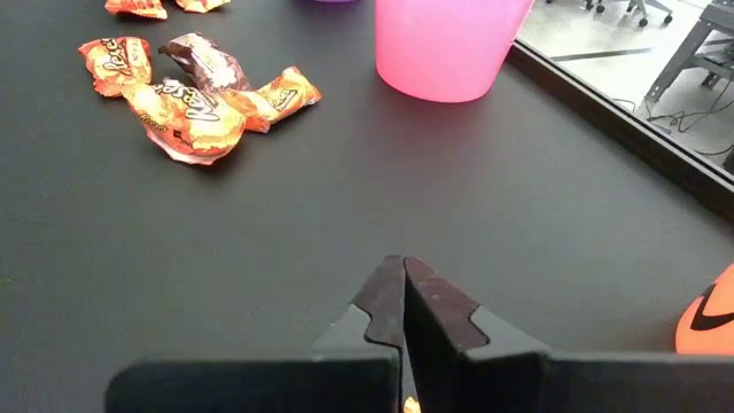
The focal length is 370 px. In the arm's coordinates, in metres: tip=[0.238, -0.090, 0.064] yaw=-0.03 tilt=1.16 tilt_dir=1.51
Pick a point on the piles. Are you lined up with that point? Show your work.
Piles: at (193, 118)
Where the gripper would land, going straight down: (380, 370)
Offset right in the picture: about -0.116 m
Offset up in the picture: about 0.137 m
Picture right, in the arm's axes = (cos(yaw), sin(yaw)) = (cos(-0.03), sin(-0.03)) = (1.000, -0.030)
Picture up, in the arm's axes = (-sin(yaw), cos(yaw)) = (0.030, 1.000)
Move = offset right * picture right + offset up * picture up = -0.116 * (1.000, -0.030) + 0.137 * (0.030, 1.000) = (-0.112, 0.140) m
Target = tip + move = (0.238, -0.090) + (-0.112, 0.140) = (0.126, 0.050) m
Length of the move = sqrt((-0.112)^2 + 0.140^2) = 0.179 m
Lined up (within 0.02 m)? 0.179 >= 0.02, so no
